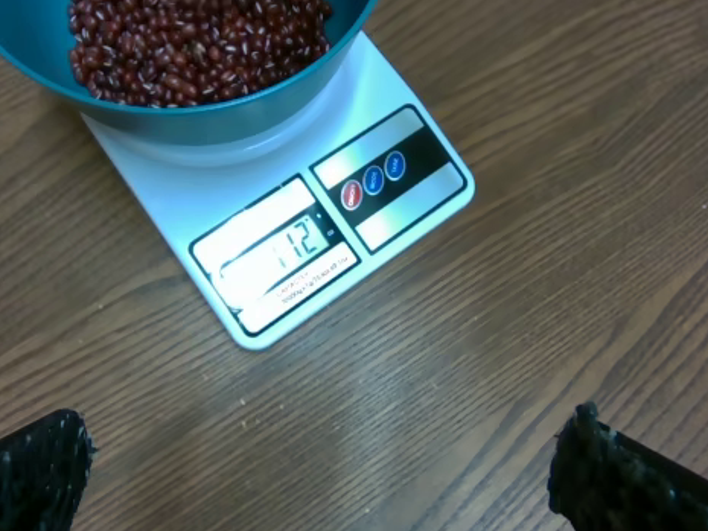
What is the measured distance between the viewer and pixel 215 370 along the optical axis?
0.246m

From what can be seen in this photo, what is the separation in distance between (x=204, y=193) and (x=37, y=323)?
10.7cm

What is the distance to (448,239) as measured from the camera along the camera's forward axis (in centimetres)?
27.6

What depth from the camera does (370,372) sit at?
10.04 inches

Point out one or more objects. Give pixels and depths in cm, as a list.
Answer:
- scale (297,256): 24.7 cm

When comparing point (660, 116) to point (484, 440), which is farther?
point (660, 116)

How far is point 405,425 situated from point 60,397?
0.171m

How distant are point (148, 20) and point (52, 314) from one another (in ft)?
0.497

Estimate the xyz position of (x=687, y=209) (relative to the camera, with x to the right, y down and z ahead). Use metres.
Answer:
(0.196, -0.033, 0.298)

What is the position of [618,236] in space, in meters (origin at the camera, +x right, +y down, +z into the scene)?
(0.152, -0.017, 0.289)

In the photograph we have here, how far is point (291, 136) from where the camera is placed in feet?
0.820

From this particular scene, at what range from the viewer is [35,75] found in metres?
0.160

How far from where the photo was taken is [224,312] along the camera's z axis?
0.774 feet

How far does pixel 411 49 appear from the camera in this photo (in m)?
0.301

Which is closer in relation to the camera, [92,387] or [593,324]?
[92,387]

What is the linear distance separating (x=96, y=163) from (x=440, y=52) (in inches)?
8.28

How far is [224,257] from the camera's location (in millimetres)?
240

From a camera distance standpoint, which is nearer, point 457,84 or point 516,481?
point 516,481
